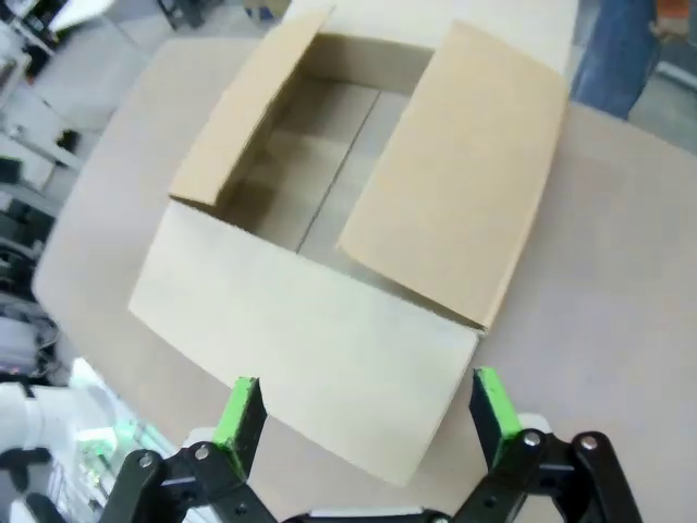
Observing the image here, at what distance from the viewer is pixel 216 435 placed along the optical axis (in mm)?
103

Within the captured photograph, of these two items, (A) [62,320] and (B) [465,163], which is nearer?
(B) [465,163]

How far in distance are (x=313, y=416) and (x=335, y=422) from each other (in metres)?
0.019

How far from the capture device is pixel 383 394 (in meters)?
0.277

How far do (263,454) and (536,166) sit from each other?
1.340 feet

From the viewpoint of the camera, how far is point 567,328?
32.3cm

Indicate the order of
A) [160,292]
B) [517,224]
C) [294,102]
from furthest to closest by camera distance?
1. [294,102]
2. [160,292]
3. [517,224]

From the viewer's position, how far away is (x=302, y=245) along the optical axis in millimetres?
471

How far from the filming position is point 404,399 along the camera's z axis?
270 mm

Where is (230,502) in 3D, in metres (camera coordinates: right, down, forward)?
(-0.025, 0.052, 0.077)

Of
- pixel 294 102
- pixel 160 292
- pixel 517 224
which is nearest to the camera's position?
pixel 517 224

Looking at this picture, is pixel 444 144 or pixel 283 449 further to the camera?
pixel 283 449

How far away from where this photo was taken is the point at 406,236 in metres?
0.269

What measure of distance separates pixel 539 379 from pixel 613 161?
23.8 cm

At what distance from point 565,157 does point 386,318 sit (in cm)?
26.5

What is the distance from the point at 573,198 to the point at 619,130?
108mm

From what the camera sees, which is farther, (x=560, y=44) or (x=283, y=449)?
(x=283, y=449)

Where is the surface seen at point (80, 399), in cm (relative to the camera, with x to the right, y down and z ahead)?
(-42.9, 20.5, 52.8)

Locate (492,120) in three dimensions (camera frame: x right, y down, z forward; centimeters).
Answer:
(11.5, -11.7, 27.4)

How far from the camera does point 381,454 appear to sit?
0.266 m

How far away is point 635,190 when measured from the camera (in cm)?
32.0

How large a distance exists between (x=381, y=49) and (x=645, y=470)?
0.510 meters

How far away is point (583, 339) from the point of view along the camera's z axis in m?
0.314
